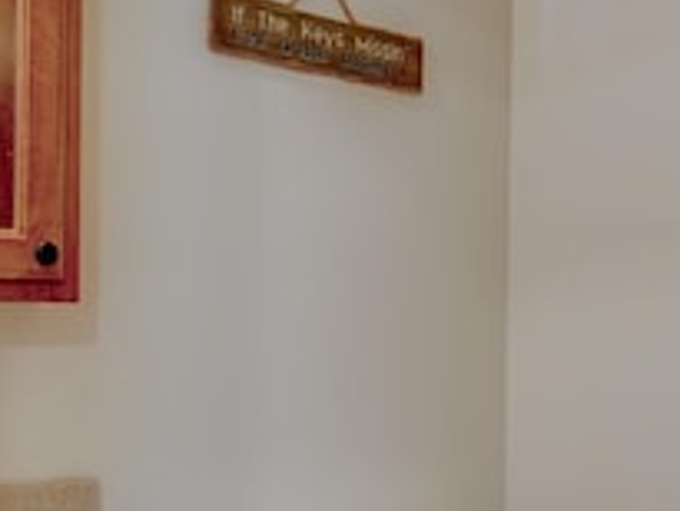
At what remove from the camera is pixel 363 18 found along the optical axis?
181 cm

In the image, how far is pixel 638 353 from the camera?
1.76m

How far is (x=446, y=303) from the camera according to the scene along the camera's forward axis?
1.90 meters

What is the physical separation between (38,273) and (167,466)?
0.37 m

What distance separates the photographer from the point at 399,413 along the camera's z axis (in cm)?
184

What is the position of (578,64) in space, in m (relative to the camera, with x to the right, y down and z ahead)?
(0.45, -0.35, 1.90)

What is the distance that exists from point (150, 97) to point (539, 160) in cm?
76

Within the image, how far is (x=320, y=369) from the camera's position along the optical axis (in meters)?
1.74

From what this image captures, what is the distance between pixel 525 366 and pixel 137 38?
0.92m

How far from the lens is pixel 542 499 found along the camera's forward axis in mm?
1929

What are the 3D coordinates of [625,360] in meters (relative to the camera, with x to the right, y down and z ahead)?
(0.51, 0.19, 1.79)

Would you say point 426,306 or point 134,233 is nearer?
point 134,233

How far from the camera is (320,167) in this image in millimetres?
1745

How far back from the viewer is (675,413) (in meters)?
1.70

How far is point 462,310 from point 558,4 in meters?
0.60

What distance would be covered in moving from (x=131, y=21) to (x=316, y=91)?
0.32m

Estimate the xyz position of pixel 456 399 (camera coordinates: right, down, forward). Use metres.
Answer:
(0.22, 0.27, 1.92)

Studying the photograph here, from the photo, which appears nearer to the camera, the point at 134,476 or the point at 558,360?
the point at 134,476

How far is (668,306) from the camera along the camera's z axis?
1718 millimetres

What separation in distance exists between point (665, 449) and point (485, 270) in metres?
0.48
